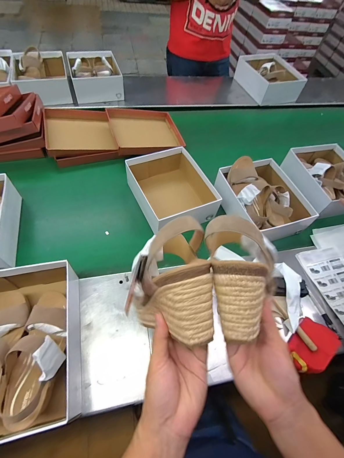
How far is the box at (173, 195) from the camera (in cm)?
75.5
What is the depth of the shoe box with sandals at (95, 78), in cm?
107.0
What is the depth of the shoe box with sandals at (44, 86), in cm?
102.6
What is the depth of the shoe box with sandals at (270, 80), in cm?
123.6
